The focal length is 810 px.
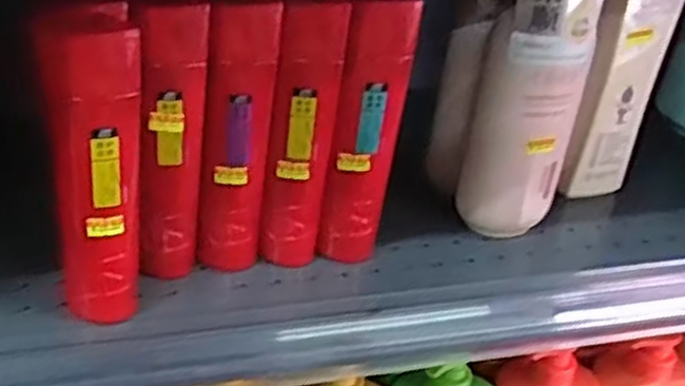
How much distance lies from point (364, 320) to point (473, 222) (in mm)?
128

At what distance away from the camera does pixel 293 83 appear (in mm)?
527

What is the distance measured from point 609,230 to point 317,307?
25.6 cm

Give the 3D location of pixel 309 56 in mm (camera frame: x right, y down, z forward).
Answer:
(-22, -88, 521)

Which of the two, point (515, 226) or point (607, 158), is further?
point (607, 158)

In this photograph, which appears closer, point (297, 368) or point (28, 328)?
point (28, 328)

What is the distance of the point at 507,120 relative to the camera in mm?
602

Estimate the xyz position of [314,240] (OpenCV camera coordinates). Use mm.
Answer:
(-21, 35, 586)

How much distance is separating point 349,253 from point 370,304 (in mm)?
43

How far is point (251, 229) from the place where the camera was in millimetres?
560

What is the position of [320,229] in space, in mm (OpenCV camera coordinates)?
(-16, 27, 594)

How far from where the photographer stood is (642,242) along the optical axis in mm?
673

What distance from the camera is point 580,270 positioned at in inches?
25.59

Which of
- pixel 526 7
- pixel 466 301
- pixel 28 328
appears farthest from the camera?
pixel 466 301

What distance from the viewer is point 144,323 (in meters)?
0.551

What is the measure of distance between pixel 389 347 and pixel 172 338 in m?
0.160

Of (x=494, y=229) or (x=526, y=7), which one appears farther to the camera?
(x=494, y=229)

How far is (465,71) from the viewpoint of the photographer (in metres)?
0.631

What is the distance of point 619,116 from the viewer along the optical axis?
68.2 centimetres

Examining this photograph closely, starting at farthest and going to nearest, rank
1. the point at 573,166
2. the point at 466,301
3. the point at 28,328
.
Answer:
the point at 573,166 → the point at 466,301 → the point at 28,328

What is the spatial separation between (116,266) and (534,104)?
0.312 metres

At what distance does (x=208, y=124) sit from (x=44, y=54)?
0.115 m

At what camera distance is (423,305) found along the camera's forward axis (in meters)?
0.604
